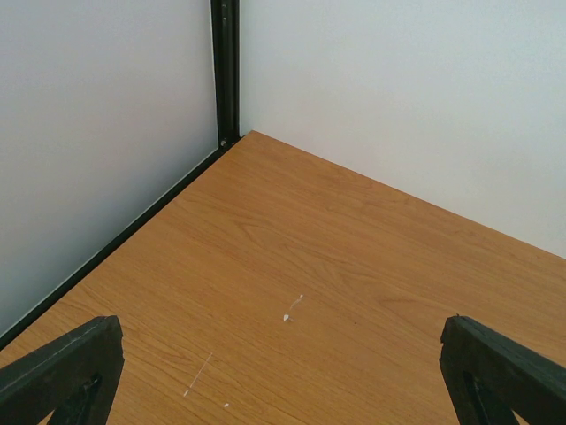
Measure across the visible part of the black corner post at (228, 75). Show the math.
Actual size ≈ 3.7 cm
Endpoints: (215, 75), (238, 75)
Size in pixels = 238 − 215 = 23 px
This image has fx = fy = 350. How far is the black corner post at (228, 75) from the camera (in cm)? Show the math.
Distance = focal length × actual size / size in pixels = 350 × 3.7 / 23 = 56.3 cm
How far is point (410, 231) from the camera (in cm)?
49.4
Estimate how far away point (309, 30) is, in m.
0.466
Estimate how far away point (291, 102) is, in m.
0.551
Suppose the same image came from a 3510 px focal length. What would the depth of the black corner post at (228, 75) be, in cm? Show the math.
Distance = focal length × actual size / size in pixels = 3510 × 3.7 / 23 = 564.7 cm
